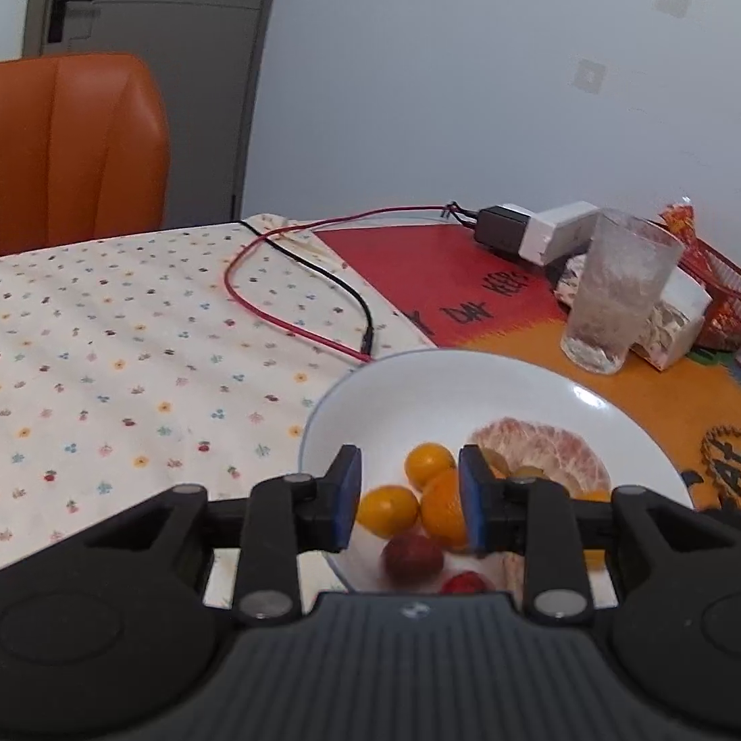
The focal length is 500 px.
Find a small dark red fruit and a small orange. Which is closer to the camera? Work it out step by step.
Small dark red fruit: at (467, 577), depth ≈ 19.5 cm
Small orange: at (429, 458), depth ≈ 24.6 cm
Comparison: 19.5 < 24.6
Closer: small dark red fruit
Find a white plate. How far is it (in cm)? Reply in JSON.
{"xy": [403, 400], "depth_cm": 28.6}
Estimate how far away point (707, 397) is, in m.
0.43
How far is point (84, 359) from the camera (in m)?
0.28
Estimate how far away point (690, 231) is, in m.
0.61
